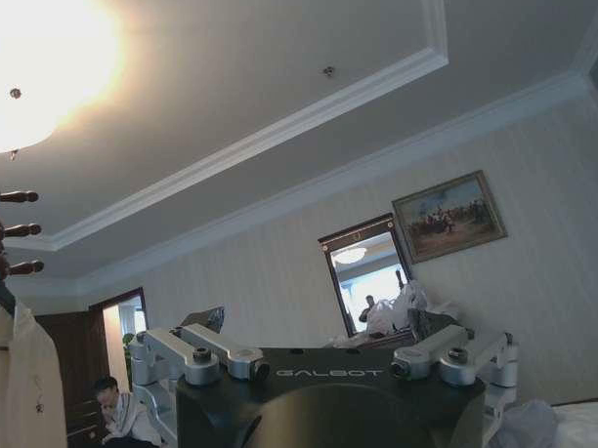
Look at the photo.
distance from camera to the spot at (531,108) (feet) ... 10.5
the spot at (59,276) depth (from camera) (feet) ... 15.1
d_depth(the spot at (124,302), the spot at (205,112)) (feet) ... 6.9
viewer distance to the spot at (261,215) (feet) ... 13.4
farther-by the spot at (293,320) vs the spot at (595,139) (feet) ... 2.5
